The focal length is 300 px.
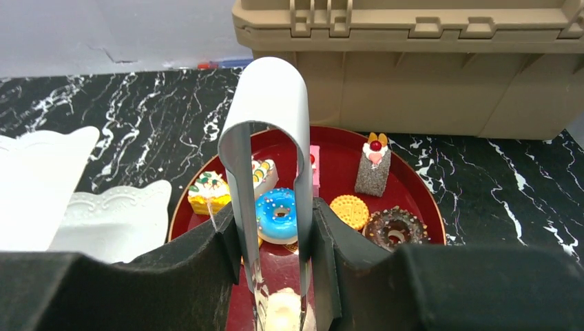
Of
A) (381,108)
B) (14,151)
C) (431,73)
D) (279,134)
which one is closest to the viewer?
(14,151)

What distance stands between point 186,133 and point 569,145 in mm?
566

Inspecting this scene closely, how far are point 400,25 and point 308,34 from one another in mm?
89

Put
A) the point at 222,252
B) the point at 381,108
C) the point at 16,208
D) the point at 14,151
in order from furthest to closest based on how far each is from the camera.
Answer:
1. the point at 381,108
2. the point at 14,151
3. the point at 16,208
4. the point at 222,252

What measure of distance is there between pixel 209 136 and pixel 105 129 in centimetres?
17.9

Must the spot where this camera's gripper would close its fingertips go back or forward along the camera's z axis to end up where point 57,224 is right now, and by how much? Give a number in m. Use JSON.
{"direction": "forward", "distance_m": 0.059}

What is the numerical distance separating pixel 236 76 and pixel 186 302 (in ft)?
1.793

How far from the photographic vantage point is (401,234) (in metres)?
0.320

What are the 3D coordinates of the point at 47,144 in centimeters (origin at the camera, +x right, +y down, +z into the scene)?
(-21.3, -2.1, 25.7)

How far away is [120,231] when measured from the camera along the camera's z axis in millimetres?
356

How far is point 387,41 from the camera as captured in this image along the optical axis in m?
0.302

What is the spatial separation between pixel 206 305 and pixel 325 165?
0.344 m

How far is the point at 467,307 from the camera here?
30 millimetres

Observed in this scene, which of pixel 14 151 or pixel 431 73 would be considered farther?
pixel 431 73

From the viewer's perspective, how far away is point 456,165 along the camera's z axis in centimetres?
40.7

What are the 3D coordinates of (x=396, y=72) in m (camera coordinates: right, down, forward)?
(0.123, -0.114, 0.352)

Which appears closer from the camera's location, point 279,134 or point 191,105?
point 279,134

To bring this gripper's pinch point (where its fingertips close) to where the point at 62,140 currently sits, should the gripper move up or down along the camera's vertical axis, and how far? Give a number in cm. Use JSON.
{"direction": "up", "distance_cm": 4.2}

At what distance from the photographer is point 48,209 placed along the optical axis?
0.218 m

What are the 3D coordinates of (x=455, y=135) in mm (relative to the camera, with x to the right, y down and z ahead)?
(243, -49, 443)

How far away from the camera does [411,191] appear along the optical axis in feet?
1.228

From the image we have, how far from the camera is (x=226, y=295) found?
0.102 m

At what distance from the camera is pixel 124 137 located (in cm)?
47.1

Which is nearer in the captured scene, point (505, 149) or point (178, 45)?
point (505, 149)

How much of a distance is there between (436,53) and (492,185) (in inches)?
7.41

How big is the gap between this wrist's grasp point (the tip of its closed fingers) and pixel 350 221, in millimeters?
209

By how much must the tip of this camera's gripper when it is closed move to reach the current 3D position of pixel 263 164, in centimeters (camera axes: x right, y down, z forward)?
(-2.8, -2.3, 21.8)
